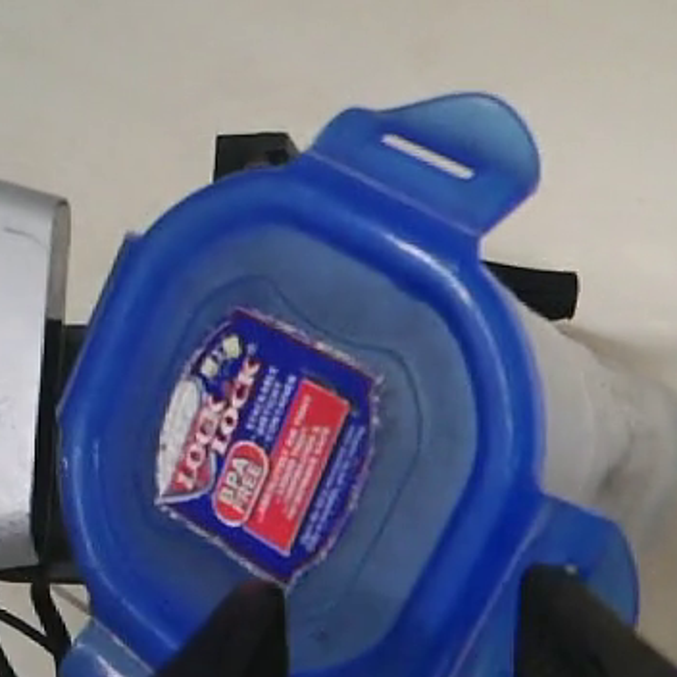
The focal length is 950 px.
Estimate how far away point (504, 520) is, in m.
0.134
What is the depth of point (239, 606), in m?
0.105
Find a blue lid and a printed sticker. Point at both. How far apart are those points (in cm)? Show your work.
Blue lid: at (300, 408), depth ≈ 14.8 cm
Printed sticker: at (268, 433), depth ≈ 15.2 cm
Offset in the image plane ≈ 0.7 cm
Depth offset = 15.2 − 14.8 = 0.4 cm
Straight-line distance = √(offset in the image plane² + depth offset²) = √(0.7² + 0.4²) = 0.8 cm
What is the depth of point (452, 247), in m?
0.136
